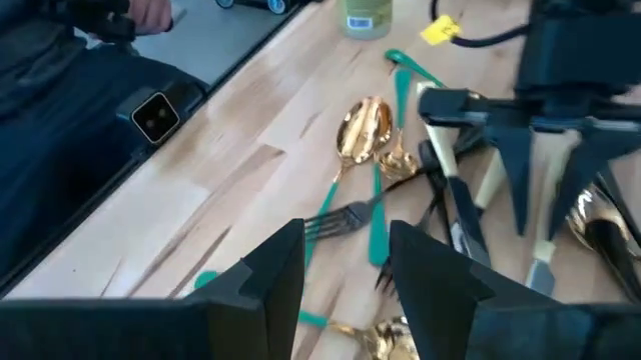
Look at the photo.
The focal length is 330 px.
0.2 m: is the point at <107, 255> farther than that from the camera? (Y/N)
Y
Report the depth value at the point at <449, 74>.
Approx. 0.371 m
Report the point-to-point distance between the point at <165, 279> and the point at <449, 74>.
Approx. 0.356 m
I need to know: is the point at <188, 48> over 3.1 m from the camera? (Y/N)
N
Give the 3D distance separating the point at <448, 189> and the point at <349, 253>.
Approx. 0.101 m
